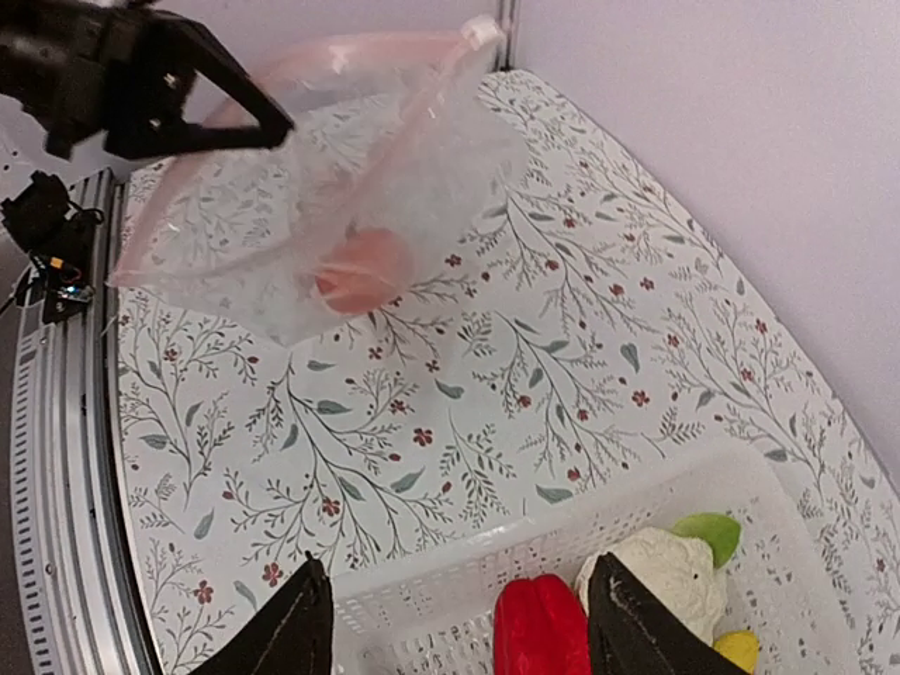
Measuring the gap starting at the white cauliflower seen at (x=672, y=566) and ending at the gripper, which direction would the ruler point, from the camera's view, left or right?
left
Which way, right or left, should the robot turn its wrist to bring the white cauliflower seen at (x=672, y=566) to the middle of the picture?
right
